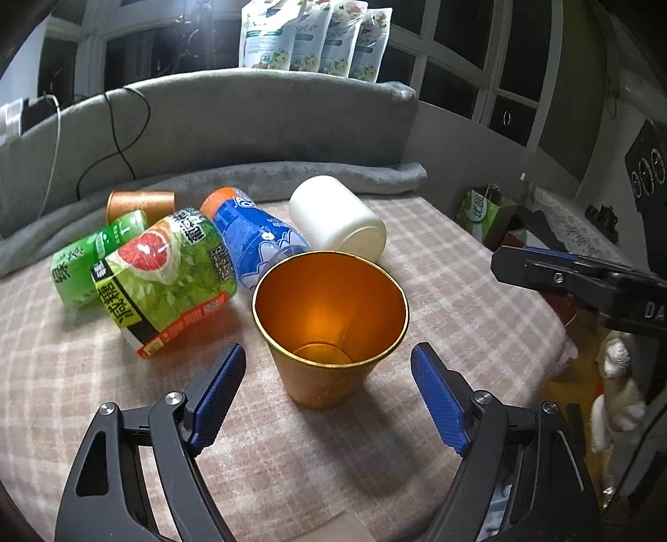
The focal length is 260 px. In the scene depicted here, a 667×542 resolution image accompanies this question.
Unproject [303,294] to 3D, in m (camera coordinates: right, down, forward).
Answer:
(-0.015, 0.010, 0.147)

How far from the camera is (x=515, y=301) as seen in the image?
260 mm

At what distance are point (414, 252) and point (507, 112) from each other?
6.188ft

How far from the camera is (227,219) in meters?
0.206

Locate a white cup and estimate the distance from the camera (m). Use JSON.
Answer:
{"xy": [340, 217], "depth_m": 0.218}

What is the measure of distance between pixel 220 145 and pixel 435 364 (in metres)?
0.364

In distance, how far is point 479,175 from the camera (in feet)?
1.981

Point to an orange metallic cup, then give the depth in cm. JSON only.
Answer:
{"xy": [329, 325], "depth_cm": 16.2}

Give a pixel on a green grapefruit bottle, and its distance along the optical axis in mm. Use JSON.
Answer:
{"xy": [167, 271], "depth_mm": 135}

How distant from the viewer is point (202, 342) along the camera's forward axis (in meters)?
0.176

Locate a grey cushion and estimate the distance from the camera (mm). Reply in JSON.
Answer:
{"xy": [250, 121], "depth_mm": 302}

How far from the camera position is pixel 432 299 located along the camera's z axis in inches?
9.57

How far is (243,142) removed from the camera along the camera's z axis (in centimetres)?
31.9

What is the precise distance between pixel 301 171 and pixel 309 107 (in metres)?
0.106

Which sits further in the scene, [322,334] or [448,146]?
[448,146]

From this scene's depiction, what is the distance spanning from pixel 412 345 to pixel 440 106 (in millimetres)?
1612

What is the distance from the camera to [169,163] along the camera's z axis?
28.3 centimetres

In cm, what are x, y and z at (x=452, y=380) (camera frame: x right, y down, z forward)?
(4.4, 3.7, 7.9)

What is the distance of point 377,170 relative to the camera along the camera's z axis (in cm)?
39.7

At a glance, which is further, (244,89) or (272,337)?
(244,89)

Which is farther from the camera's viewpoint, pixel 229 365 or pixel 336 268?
pixel 336 268

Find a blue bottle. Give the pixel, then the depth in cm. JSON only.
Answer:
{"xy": [259, 238], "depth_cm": 18.1}
